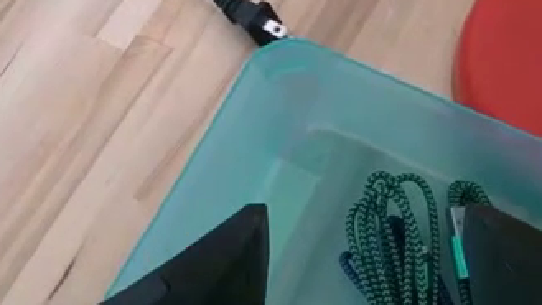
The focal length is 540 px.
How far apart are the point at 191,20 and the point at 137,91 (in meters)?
0.052

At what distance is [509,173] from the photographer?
21.1 cm

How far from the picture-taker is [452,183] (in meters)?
0.240

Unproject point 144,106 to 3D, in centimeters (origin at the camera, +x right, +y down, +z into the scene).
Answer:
(-6.9, -2.5, 30.0)

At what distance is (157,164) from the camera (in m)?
0.286

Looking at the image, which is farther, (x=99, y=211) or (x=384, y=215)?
(x=99, y=211)

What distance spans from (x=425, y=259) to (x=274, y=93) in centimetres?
9.6

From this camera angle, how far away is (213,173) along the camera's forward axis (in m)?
0.226

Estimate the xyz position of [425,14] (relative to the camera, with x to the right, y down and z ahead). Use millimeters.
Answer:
(86, -77, 286)

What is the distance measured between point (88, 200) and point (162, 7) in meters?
0.120

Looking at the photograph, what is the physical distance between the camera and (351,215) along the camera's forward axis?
231 millimetres

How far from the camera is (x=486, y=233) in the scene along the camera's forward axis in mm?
91

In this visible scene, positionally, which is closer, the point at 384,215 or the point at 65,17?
the point at 384,215

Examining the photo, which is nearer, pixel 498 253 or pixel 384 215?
pixel 498 253

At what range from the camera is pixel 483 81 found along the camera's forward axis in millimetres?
241

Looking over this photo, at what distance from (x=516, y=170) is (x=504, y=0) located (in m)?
0.096

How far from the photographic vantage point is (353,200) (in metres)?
0.258

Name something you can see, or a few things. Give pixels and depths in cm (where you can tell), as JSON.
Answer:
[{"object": "teal bin", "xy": [284, 107], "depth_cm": 25.1}, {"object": "coiled green braided cable", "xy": [414, 281]}]
